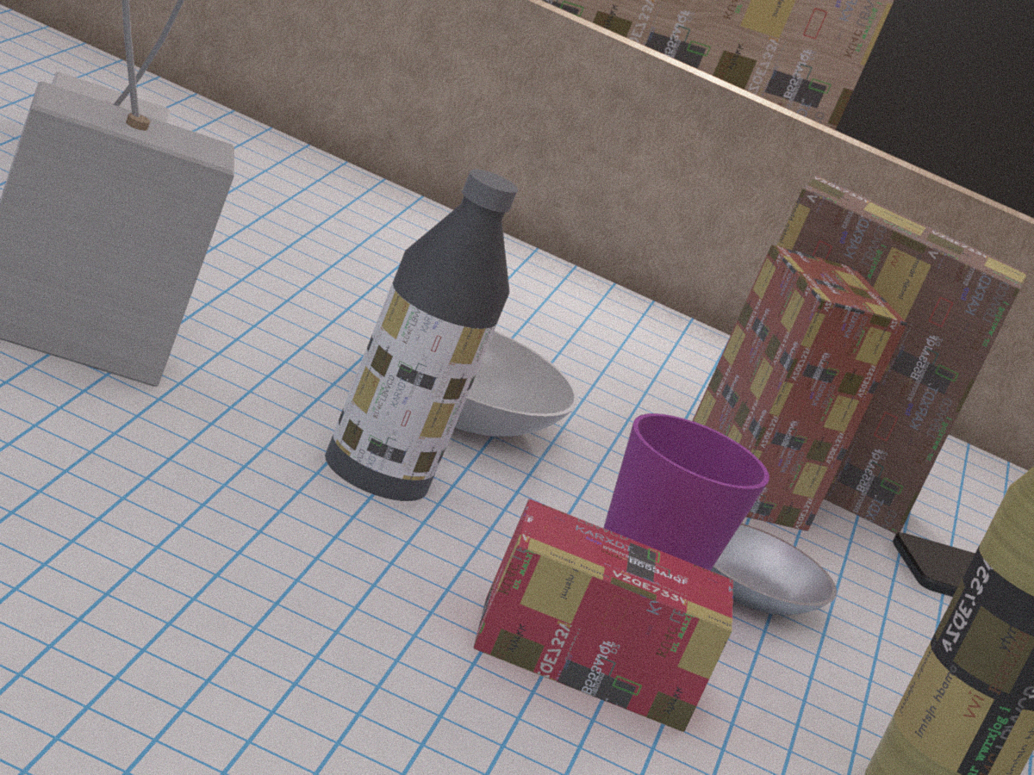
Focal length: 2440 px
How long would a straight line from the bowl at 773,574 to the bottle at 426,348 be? 0.30 m.
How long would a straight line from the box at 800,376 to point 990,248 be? 0.42 m.
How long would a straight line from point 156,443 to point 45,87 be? 0.22 m.
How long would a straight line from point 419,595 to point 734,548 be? 0.29 m.
